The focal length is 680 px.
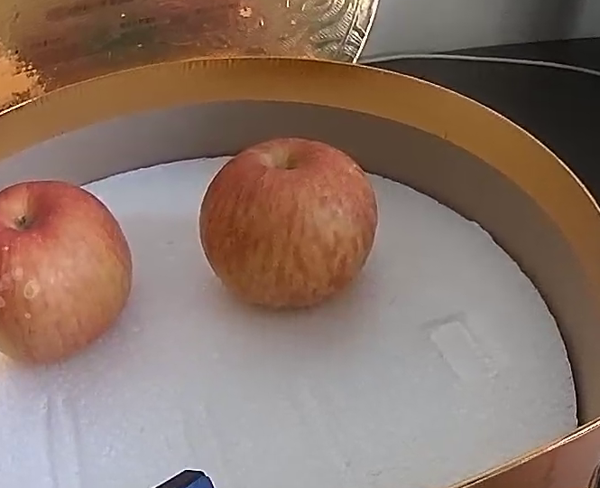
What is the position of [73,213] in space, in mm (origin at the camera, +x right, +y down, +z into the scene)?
(-100, -15, 283)

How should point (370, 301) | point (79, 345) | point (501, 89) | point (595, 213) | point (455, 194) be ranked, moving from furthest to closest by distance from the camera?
point (501, 89) → point (455, 194) → point (370, 301) → point (79, 345) → point (595, 213)

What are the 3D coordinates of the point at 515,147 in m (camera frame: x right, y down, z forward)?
(0.103, -0.048, 0.313)

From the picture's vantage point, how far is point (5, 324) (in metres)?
0.266

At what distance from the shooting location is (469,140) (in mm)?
345

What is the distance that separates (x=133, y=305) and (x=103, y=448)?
8.6 centimetres

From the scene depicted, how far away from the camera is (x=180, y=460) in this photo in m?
0.257

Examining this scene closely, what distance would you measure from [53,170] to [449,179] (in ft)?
0.801

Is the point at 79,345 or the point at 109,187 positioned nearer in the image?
the point at 79,345

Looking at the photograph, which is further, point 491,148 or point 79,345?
point 491,148

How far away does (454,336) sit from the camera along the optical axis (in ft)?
0.982

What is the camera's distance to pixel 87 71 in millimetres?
417

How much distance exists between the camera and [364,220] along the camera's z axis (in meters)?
0.295

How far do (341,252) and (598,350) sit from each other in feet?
0.377

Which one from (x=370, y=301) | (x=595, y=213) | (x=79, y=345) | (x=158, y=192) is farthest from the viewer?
(x=158, y=192)

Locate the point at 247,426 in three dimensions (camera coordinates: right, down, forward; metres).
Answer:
(-0.023, 0.074, 0.269)

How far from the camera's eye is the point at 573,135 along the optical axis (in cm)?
48.5

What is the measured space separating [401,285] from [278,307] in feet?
0.204

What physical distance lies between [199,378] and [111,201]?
15.9 centimetres

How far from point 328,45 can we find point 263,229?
21.7cm

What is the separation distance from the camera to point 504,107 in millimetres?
523

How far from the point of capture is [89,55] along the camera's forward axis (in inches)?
16.29

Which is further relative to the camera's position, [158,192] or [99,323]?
[158,192]
